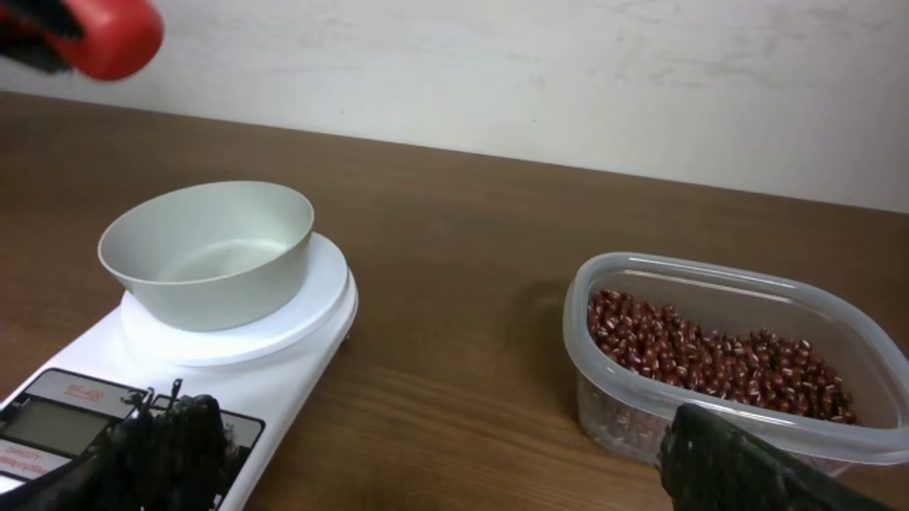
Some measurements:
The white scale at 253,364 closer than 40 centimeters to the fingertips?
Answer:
Yes.
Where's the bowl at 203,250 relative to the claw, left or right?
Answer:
Left.
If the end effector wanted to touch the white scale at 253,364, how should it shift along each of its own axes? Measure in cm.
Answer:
Left by 11.8 centimeters / down by 10.1 centimeters / forward by 14.8 centimeters.
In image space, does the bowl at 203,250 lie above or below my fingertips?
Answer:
Above.
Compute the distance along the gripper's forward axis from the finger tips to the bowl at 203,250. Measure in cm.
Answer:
22.9 centimeters.
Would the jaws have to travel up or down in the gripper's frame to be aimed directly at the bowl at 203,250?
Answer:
Down.
